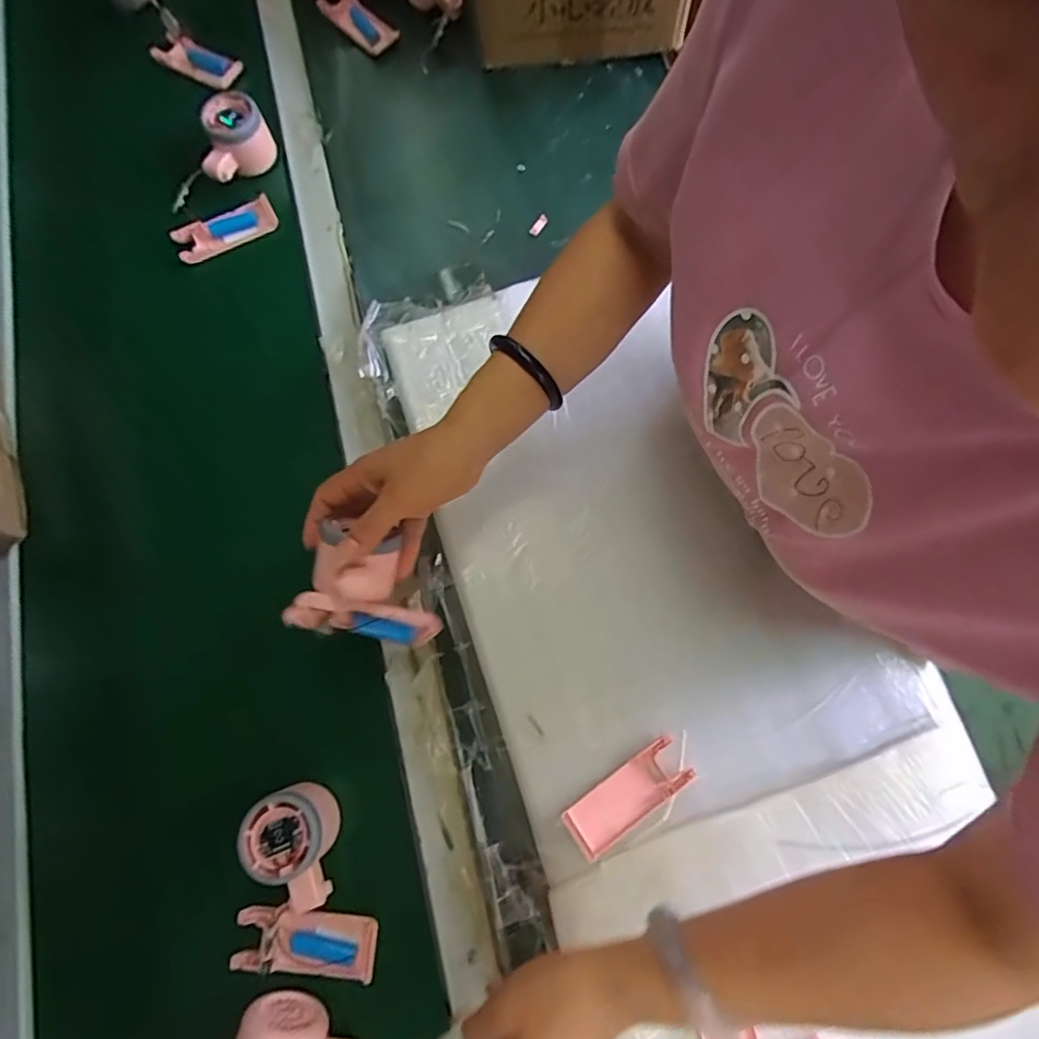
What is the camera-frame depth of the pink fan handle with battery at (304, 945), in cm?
42.6
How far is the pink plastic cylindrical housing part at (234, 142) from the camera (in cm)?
59.0
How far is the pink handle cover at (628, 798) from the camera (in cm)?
44.4
